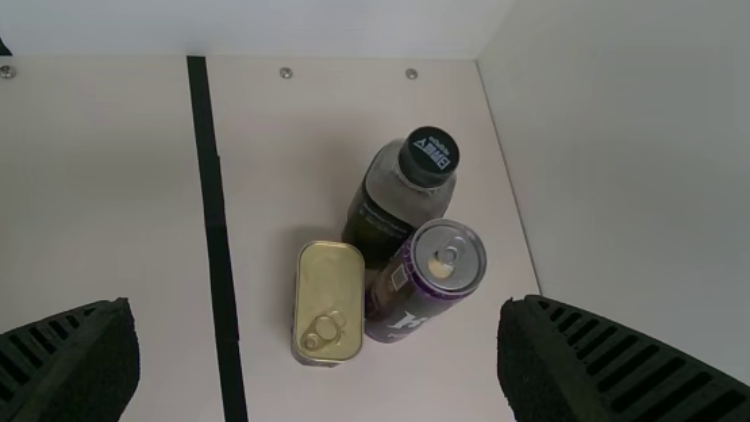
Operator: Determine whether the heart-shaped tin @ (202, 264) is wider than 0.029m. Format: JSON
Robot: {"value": null}
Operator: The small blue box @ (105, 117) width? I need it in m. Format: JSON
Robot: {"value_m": null}
Operator: will need to grip the tin @ (329, 302), how wide is it
I need it in m. Format: JSON
Robot: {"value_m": 0.057}
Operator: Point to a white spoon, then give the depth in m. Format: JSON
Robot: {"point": null, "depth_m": null}
